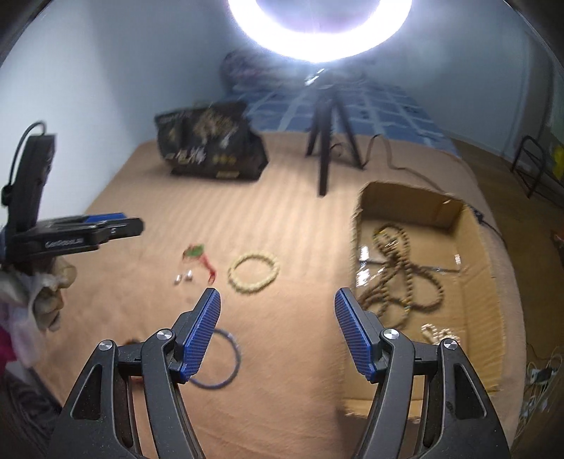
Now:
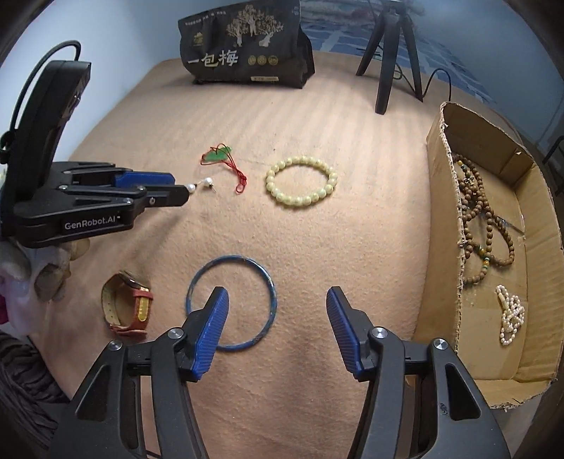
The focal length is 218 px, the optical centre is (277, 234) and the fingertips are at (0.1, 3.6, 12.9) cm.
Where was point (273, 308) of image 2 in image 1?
[238, 359]
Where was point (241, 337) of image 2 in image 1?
[217, 378]
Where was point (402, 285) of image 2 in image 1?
[327, 338]
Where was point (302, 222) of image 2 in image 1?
[255, 302]
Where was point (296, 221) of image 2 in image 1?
[251, 301]
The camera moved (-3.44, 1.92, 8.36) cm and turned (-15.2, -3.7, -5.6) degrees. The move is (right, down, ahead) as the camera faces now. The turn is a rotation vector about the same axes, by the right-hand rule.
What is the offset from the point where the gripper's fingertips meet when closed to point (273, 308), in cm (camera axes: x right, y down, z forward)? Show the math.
In image 1: (238, 359)
Lens distortion: too large to triangulate
Depth ≈ 14.6 cm
Right of the camera = (x - centre x) · depth / focal length = (273 - 277) · 14.6 / 218 = -0.3 cm
Down from the camera = (y - centre y) · depth / focal length = (308 - 234) · 14.6 / 218 = 5.0 cm
From the fingertips = (right, down, depth) - fingertips = (-0.3, 5.0, 14.6) - (0.1, 3.6, 12.9) = (-0.4, 1.4, 1.7) cm
Between the fingers? no
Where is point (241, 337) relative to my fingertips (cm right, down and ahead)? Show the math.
In image 1: (217, 378)
Lens distortion: too large to triangulate
Depth ≈ 14.0 cm
Right of the camera ≈ -2.5 cm
Down from the camera ≈ 7.3 cm
From the fingertips = (right, down, depth) - fingertips = (-2.5, 7.3, 14.0) - (0.1, 3.6, 12.9) = (-2.6, 3.7, 1.1) cm
Between the fingers? no
